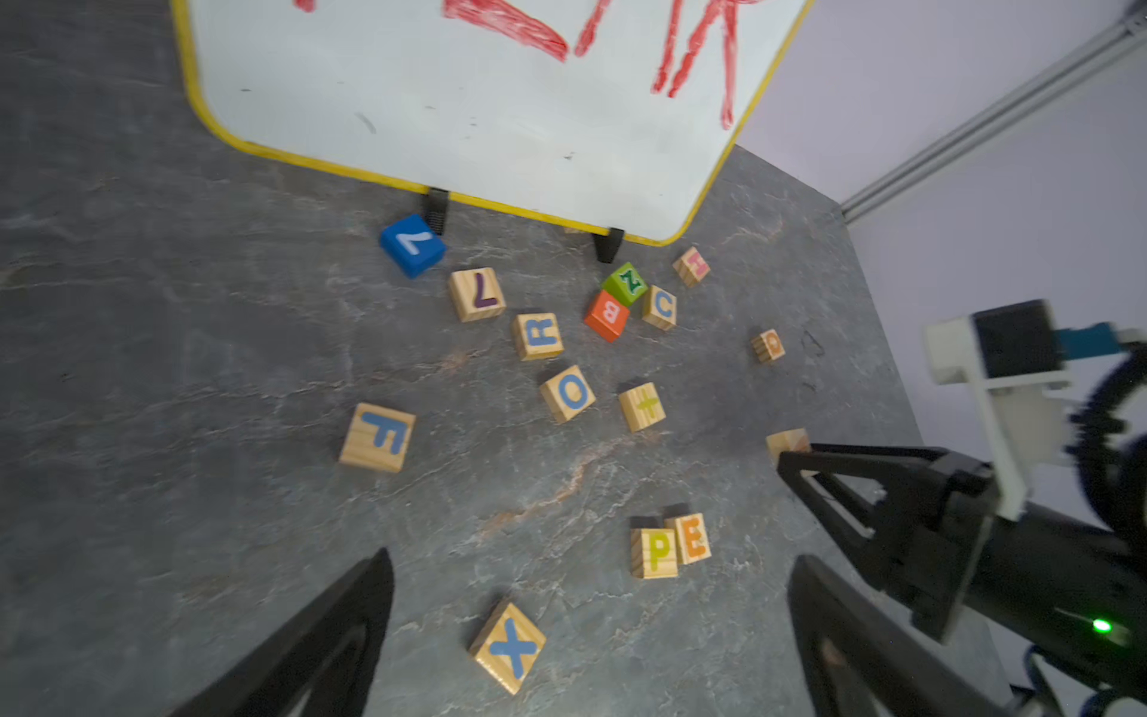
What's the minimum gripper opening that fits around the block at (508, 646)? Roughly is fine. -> 3 cm
